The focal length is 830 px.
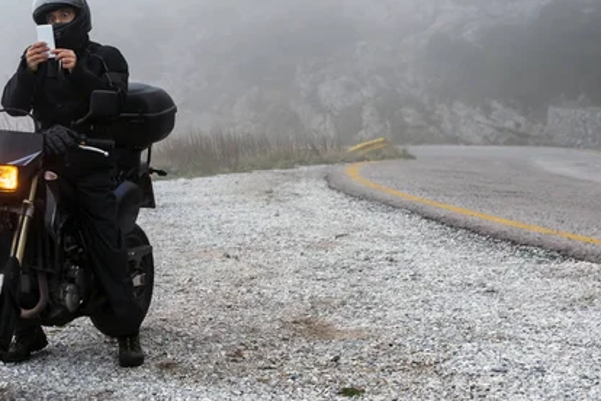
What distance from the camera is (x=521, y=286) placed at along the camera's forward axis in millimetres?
5480

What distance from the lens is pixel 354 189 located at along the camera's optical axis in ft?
34.9

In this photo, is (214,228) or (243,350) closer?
(243,350)

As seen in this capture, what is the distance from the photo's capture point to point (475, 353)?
4.05m

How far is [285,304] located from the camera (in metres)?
5.26

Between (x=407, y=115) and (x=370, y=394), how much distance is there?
44.6m

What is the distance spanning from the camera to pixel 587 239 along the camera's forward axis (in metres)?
6.69

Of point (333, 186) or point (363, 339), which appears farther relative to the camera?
point (333, 186)

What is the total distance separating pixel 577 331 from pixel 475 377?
978 mm

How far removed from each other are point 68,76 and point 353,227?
450 cm

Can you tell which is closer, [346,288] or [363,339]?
[363,339]

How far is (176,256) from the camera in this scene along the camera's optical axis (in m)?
6.98

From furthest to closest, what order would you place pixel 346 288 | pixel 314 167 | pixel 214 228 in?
pixel 314 167
pixel 214 228
pixel 346 288

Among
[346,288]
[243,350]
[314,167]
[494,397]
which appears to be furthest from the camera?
[314,167]

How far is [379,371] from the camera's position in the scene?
3848 millimetres

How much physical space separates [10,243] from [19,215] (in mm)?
130

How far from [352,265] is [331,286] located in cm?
72

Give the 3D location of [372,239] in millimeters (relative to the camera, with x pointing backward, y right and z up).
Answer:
(-7402, 639, -343)

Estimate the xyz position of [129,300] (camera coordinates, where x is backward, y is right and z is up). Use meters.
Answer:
(-4.04, -0.84, -0.49)

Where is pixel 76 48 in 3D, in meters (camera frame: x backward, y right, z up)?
(-4.13, -1.13, 0.76)

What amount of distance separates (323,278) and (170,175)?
10.2 meters

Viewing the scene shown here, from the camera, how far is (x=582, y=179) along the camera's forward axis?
46.9 feet

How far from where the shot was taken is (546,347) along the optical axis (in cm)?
413
